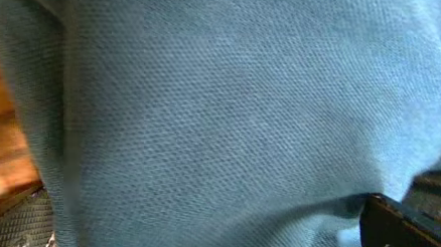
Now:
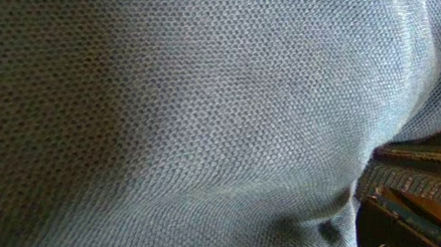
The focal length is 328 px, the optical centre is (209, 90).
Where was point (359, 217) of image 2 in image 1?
on the gripper
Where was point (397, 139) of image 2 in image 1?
[432, 168]
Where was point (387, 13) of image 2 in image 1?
[436, 65]
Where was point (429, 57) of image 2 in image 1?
out of view
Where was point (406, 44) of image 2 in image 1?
out of view
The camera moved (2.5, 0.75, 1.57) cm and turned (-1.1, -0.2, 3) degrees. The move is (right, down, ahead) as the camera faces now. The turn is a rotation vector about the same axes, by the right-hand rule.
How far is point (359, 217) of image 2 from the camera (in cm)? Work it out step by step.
In image 1: it moves with the camera, so can't triangulate
Depth by eye ≈ 9.5 cm
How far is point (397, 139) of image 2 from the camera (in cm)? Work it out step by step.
In image 1: (432, 168)
Lens distortion: small
Without the rotation = (432, 168) rotated by (1.1, 0.2, -3) degrees = (436, 150)
Shift in x = 436 − 397 = 39 px
Pixels from centre = 436 − 209 = 227 px
Depth = (focal length × move right − pixels from centre × move ahead) / shift = (328 × 2.5 − 227 × 1.57) / 39 = (820 − 356.39) / 39 = 463.61 / 39 = 11.9 cm
